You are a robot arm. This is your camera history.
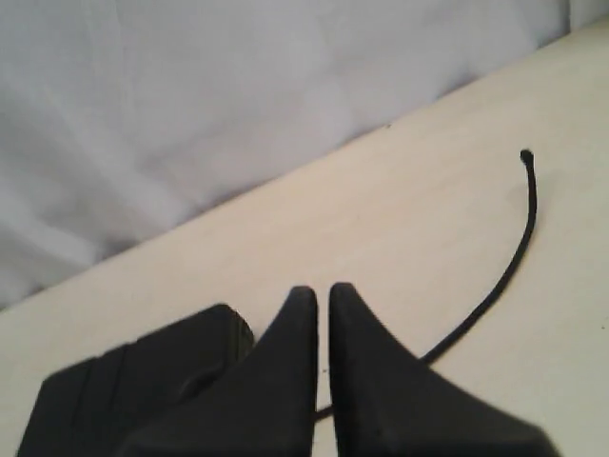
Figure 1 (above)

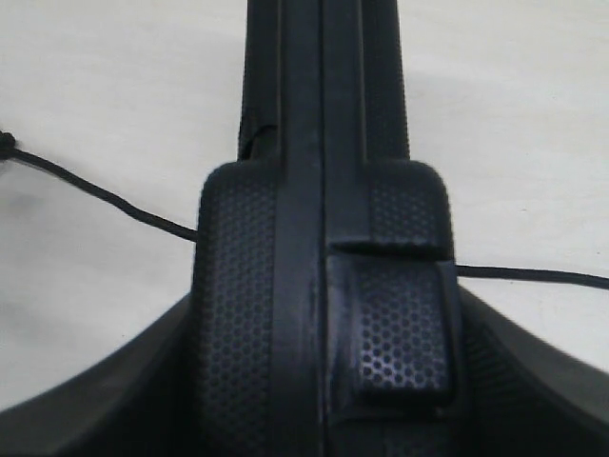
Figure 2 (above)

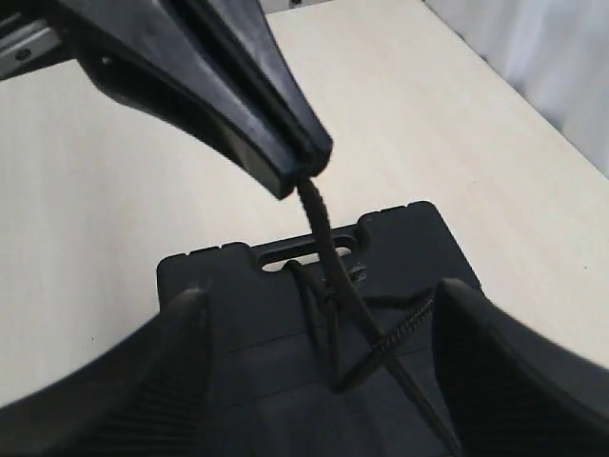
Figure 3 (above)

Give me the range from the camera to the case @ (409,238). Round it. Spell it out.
Seventeen inches.
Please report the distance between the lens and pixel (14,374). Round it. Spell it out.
Sixteen inches.
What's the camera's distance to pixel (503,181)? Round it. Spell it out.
Twenty-two inches.
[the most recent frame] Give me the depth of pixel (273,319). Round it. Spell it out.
Fifteen inches.
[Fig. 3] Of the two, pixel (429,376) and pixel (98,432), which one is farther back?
Pixel (429,376).
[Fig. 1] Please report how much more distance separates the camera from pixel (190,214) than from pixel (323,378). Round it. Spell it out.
Ten inches.
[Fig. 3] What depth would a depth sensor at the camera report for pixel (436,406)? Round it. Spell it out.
Fourteen inches.
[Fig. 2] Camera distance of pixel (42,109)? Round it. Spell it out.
Fourteen inches.
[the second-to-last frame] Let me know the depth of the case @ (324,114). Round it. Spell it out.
Four inches.
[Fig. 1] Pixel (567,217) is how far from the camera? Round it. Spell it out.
Sixteen inches.
